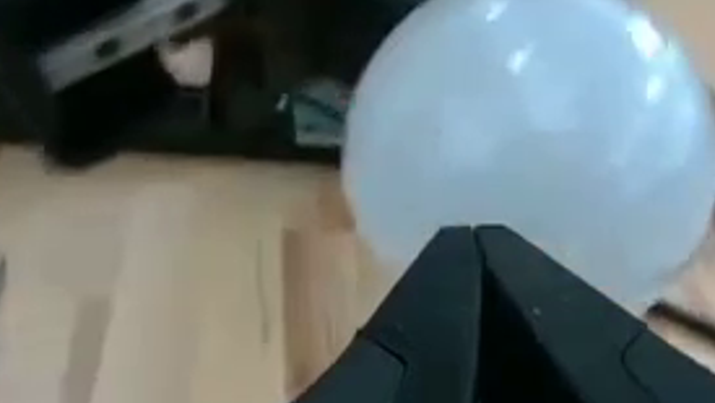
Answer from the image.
the globe at [539, 126] depth from viewpoint = 0.129 m.
Euclidean the spot at [139, 40]–the spot at [289, 365] = 0.280 m.
the spot at [427, 388]-the spot at [315, 206] closer to camera = The spot at [427, 388].
the spot at [139, 40] depth from viewpoint = 0.196 m.
